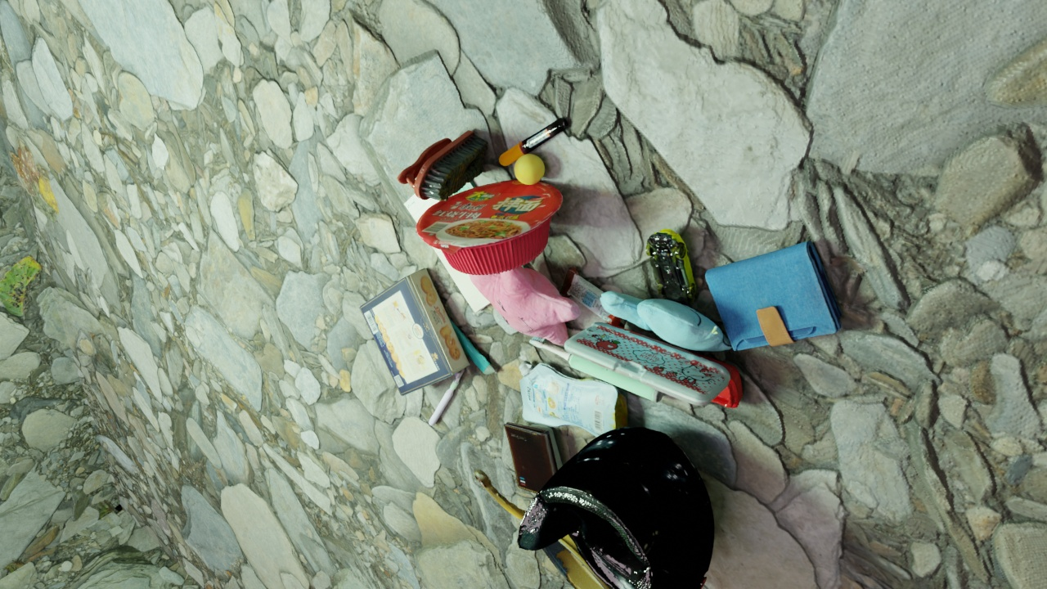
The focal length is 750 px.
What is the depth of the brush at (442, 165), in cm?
101.5
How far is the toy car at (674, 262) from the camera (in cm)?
91.8
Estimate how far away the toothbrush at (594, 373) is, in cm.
107.7
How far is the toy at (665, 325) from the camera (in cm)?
92.1
